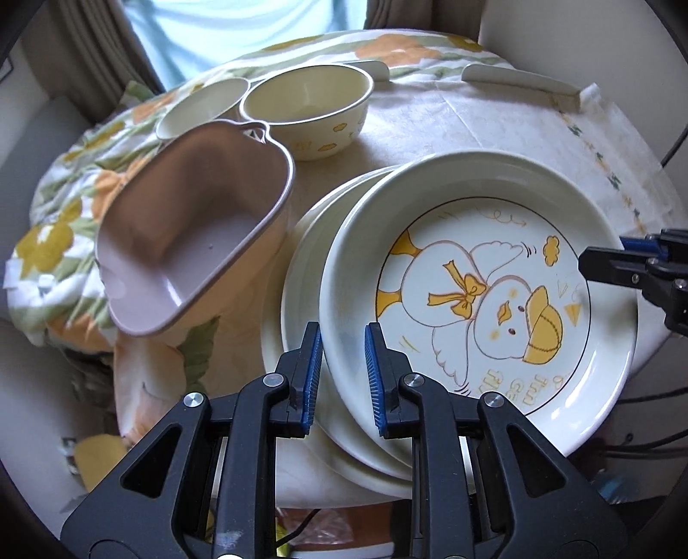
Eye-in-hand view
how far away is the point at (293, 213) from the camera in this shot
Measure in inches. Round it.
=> about 8 inches
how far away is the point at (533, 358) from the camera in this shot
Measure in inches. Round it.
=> about 4 inches
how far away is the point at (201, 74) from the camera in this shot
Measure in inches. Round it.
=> about 27 inches
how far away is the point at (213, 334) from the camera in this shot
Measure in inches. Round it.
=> about 6 inches
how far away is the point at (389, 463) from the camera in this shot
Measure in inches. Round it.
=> about 3 inches
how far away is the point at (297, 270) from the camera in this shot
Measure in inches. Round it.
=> about 5 inches
